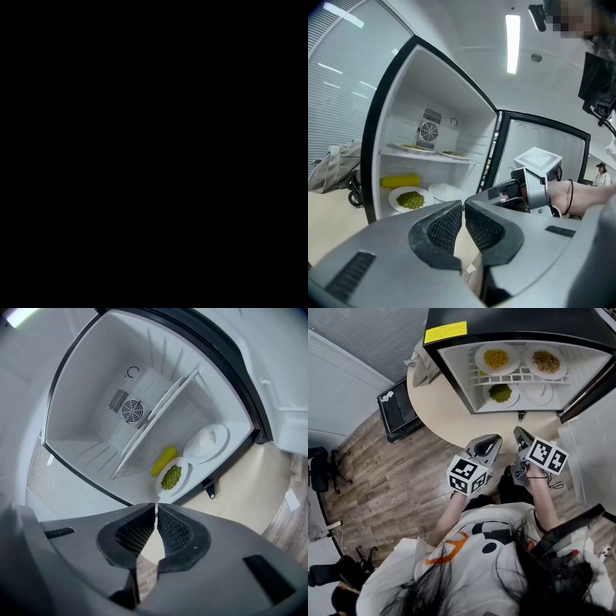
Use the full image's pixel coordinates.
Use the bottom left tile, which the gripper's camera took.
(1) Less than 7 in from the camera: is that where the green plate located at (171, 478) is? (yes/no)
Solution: No.
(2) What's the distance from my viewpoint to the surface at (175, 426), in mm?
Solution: 344
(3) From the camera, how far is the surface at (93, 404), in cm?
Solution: 27.1
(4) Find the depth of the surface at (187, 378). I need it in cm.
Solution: 15.2
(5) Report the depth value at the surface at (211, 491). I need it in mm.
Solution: 198
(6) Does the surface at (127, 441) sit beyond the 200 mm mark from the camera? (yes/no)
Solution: Yes.
